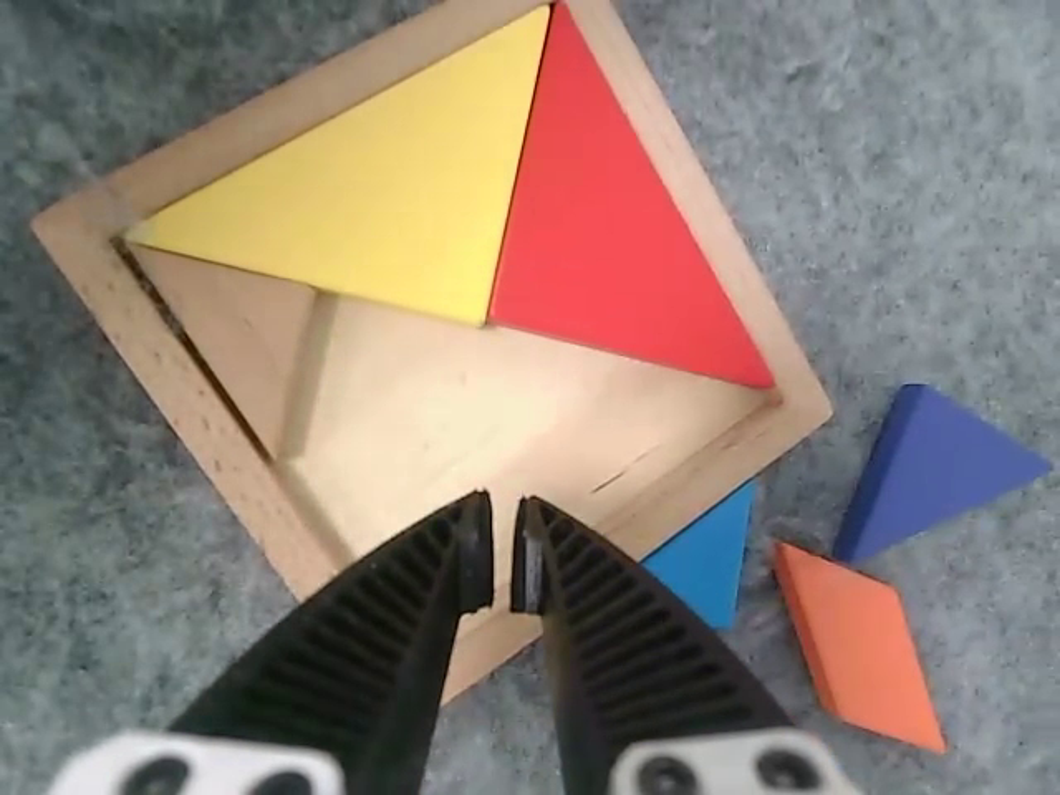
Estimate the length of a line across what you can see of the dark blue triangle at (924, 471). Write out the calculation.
Actual size ~ 3.2 cm
Opposite edges: (893, 402), (946, 519)
Size in pixels = sqrt((946 - 893)**2 + (519 - 402)**2) = 128 px
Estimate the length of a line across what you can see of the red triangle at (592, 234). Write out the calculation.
Actual size ~ 4.5 cm
Opposite edges: (494, 289), (668, 192)
Size in pixels = sqrt((668 - 494)**2 + (289 - 192)**2) = 199 px
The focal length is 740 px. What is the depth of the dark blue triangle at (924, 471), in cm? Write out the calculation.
Depth = focal length * actual size / size in pixels = 740 * 3.2 / 128 = 18.5 cm
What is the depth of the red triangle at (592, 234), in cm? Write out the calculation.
Depth = focal length * actual size / size in pixels = 740 * 4.5 / 199 = 16.7 cm
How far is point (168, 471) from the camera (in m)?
0.150
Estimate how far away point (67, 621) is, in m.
0.146
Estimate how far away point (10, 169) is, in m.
0.142
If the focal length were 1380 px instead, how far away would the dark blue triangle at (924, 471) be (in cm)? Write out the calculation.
Depth = focal length * actual size / size in pixels = 1380 * 3.2 / 128 = 34.5 cm
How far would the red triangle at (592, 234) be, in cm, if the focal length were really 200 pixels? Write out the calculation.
Depth = focal length * actual size / size in pixels = 200 * 4.5 / 199 = 4.5 cm
